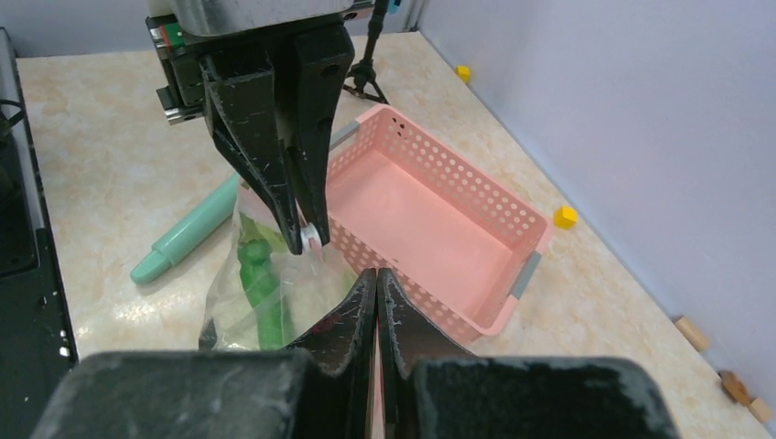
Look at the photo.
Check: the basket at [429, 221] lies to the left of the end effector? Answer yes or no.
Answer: No
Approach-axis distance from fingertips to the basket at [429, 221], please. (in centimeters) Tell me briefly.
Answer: To be level with the basket at [429, 221], the gripper must still advance 29.1 cm.
